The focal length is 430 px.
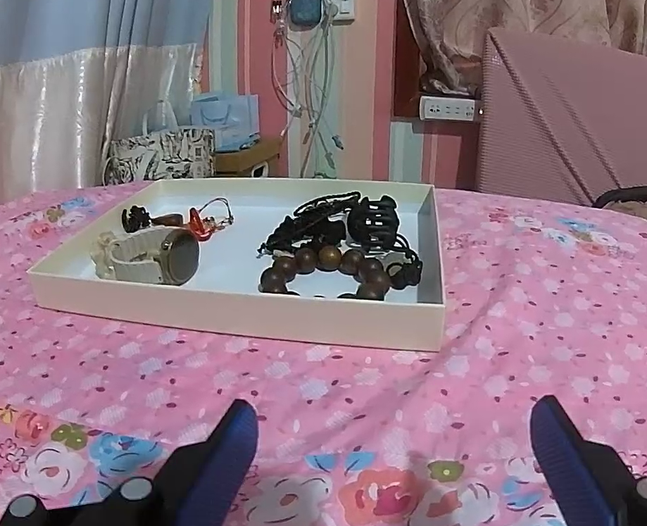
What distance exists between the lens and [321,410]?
215 mm

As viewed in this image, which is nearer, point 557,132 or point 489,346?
point 489,346

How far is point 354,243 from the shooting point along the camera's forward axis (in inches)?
15.41

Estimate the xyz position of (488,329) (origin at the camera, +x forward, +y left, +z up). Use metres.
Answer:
(0.259, -0.104, -0.042)

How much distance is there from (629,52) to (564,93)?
0.28 metres

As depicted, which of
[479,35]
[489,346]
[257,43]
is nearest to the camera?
[489,346]

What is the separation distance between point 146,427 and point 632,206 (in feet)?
3.65

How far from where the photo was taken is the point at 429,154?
113.4 centimetres

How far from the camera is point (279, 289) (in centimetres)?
30.0

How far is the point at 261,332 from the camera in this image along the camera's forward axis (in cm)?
27.1

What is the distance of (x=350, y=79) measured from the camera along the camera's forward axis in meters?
1.09

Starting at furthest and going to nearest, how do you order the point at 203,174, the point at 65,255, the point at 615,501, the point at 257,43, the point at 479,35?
1. the point at 257,43
2. the point at 479,35
3. the point at 203,174
4. the point at 65,255
5. the point at 615,501

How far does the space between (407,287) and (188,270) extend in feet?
0.57

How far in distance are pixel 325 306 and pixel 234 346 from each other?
6.6cm

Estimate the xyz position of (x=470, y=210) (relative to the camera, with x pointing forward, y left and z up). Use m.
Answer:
(0.445, -0.156, 0.058)

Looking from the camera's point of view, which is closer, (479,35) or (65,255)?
(65,255)

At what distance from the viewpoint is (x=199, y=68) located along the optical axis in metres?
1.16

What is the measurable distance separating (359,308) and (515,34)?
3.202ft

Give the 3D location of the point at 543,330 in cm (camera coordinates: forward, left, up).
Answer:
(25.8, -14.5, -4.4)

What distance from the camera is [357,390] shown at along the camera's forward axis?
227 mm

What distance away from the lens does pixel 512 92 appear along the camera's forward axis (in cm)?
91.4

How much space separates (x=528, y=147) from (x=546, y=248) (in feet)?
2.31

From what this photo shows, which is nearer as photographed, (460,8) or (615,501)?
(615,501)
